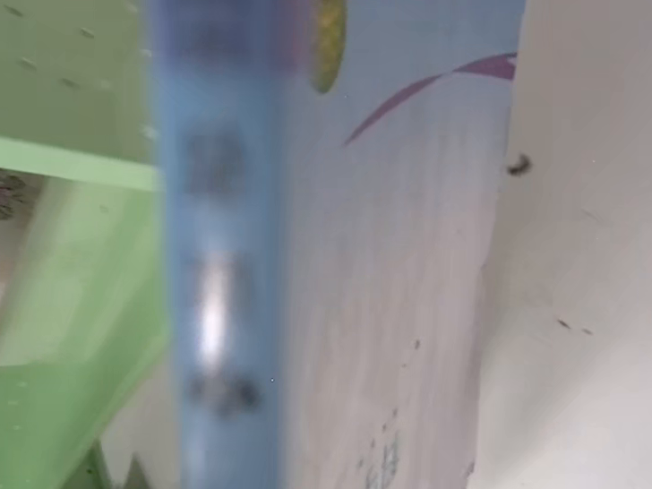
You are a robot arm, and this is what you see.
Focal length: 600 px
> What's the difference between how far the spot at pixel (9, 480) is and how far the spot at pixel (640, 106) is from the camera?
Approximately 229 mm.
> Which is closer: the spot at pixel (186, 363), the spot at pixel (30, 482)?
The spot at pixel (186, 363).
> Tell me the distance from the camera to the spot at pixel (39, 1).
Approximately 248 mm.
> distance camera the spot at pixel (92, 92)
Approximately 233 mm.
> Find the real distance, not the image one, between the spot at pixel (72, 13) and the spot at pixel (186, 363).
Approximately 249 mm.
> How far away does the spot at pixel (72, 13) sit from the point where this was shot?
Approximately 256 mm.
